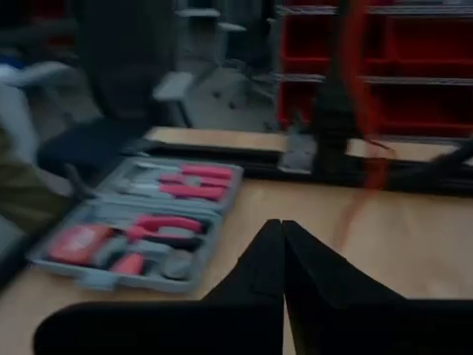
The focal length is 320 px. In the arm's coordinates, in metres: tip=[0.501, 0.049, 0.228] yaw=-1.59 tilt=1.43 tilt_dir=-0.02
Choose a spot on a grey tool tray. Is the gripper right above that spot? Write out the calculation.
Grey tool tray: at (150, 254)
Spot straight below the gripper: below the picture
Gap right in the picture ≈ -0.136 m
Gap up in the picture ≈ 0.205 m
Picture right, in the arm's axes = (cos(yaw), sin(yaw)) = (cos(-1.59), sin(-1.59)) = (-0.019, -1.000)
Picture up, in the arm's axes = (-sin(yaw), cos(yaw)) = (1.000, -0.019)
Move = gap right × picture right + gap up × picture up = -0.136 × (-0.019, -1.000) + 0.205 × (1.000, -0.019) = (0.208, 0.132) m
Goal = tip + move = (0.501, 0.049) + (0.208, 0.132) = (0.709, 0.181) m
Distance to move = √(0.208² + 0.132²) = 0.246 m
Lined up (within 0.02 m)? 0.246 ≥ 0.02, so no
